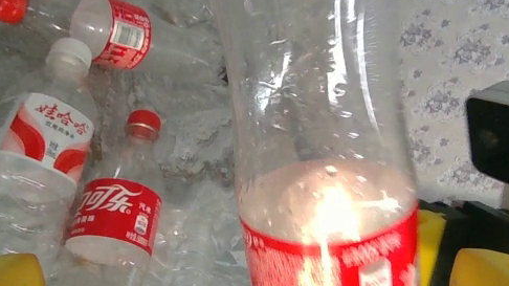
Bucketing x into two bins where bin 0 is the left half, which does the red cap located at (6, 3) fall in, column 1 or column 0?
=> column 0
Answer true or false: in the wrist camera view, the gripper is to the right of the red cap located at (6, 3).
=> true
